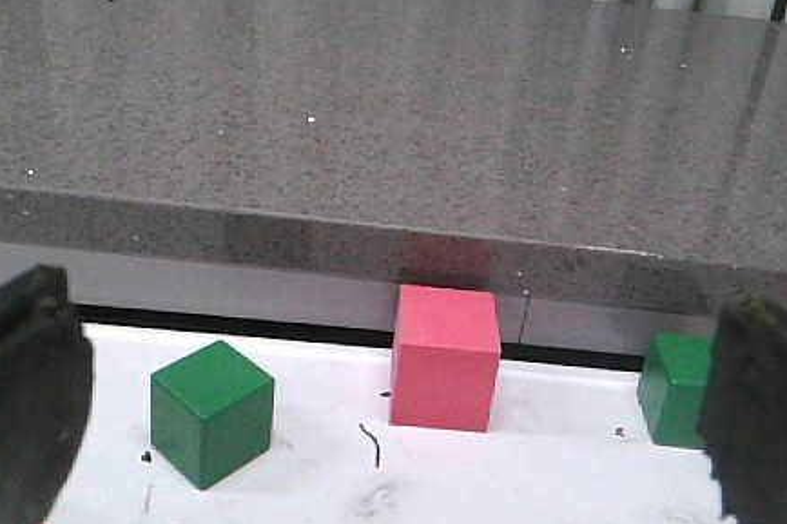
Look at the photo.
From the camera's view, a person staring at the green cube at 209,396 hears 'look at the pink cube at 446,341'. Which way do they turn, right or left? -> Right.
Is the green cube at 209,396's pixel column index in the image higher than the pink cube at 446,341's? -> No.
